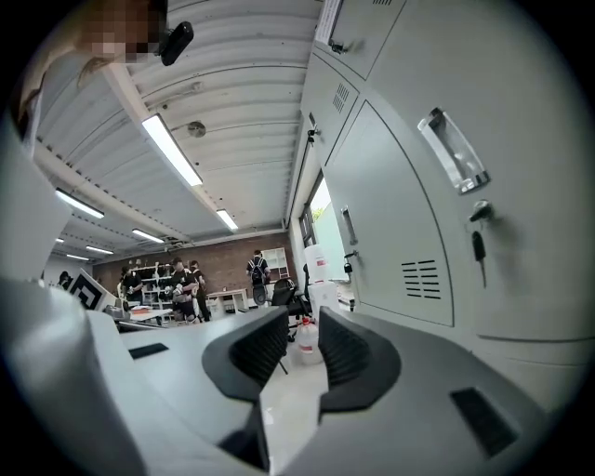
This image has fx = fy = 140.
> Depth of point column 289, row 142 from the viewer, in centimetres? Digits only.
186.8
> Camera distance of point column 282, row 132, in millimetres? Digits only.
1664
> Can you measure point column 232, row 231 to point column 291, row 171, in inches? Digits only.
117.9
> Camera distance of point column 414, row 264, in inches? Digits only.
7.4
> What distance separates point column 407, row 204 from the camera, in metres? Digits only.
0.184
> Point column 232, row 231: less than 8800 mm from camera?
yes
